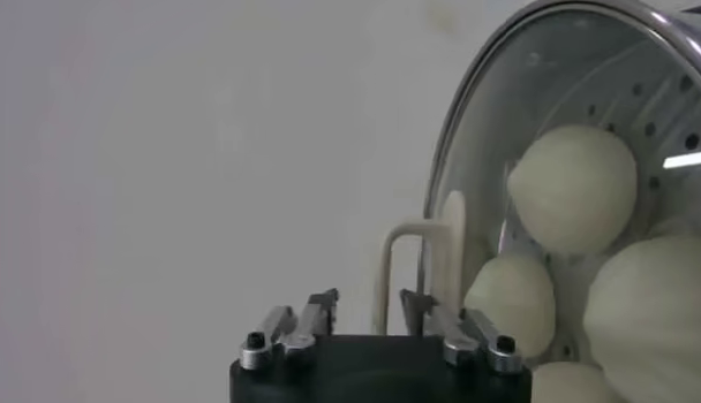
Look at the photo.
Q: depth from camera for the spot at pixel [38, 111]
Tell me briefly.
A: Looking through the camera, the spot at pixel [38, 111] is about 53.9 centimeters away.
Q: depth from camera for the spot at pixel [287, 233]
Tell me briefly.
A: Looking through the camera, the spot at pixel [287, 233] is about 54.1 centimeters away.
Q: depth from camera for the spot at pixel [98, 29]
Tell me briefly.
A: Looking through the camera, the spot at pixel [98, 29] is about 54.8 centimeters away.
